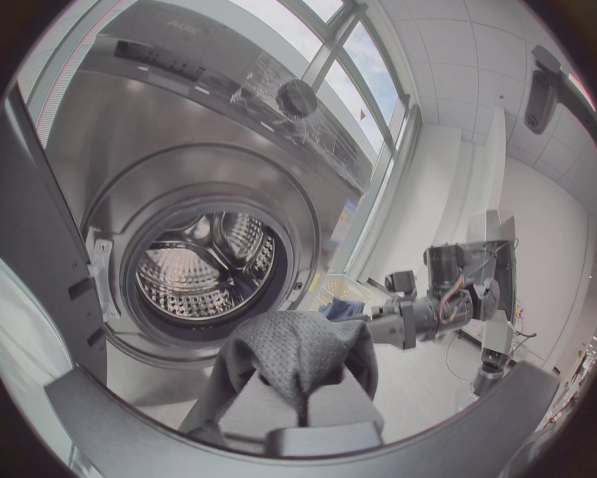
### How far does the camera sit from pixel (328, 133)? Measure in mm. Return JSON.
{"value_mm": 264}

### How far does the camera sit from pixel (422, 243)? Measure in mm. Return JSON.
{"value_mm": 1890}

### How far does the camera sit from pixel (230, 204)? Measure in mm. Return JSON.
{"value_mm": 218}

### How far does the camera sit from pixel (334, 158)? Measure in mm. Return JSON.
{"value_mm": 291}

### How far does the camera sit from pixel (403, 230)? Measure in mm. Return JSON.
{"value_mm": 2052}

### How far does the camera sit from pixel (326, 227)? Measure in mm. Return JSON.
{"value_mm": 379}

